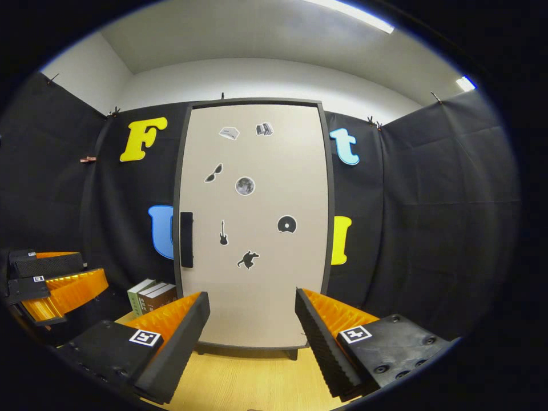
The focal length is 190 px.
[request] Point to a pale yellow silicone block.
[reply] I can't see the pale yellow silicone block here.
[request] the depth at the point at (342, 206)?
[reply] 99.4 centimeters.
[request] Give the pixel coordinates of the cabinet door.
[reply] (253, 229)
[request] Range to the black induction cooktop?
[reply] The camera can't see the black induction cooktop from here.
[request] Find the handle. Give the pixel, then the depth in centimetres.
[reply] (186, 240), 38.4 centimeters
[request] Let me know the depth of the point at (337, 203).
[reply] 98.8 centimeters.
